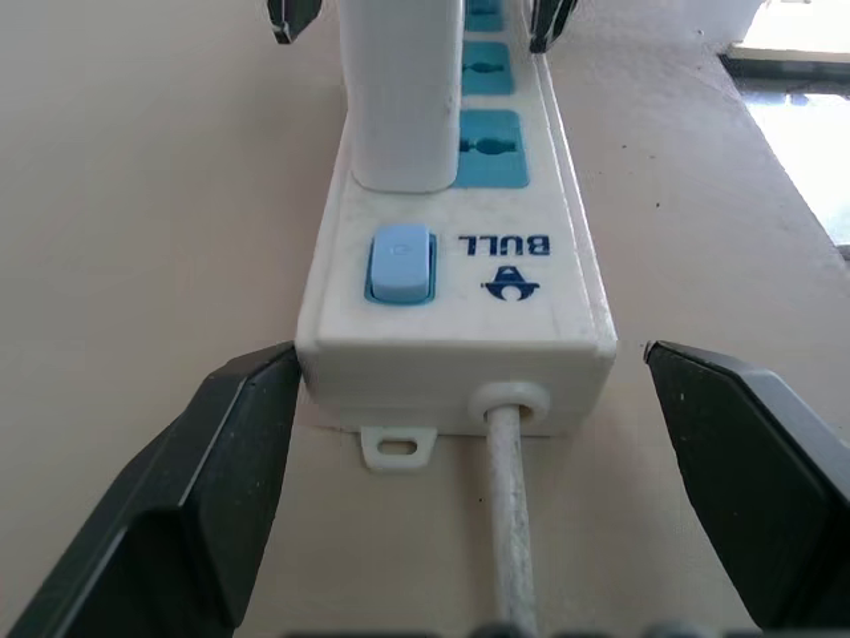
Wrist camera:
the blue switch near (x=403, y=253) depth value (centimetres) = 9.4
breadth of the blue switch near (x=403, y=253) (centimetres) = 1.1
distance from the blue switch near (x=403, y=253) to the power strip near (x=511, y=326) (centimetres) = 2.3
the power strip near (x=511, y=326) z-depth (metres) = 0.088
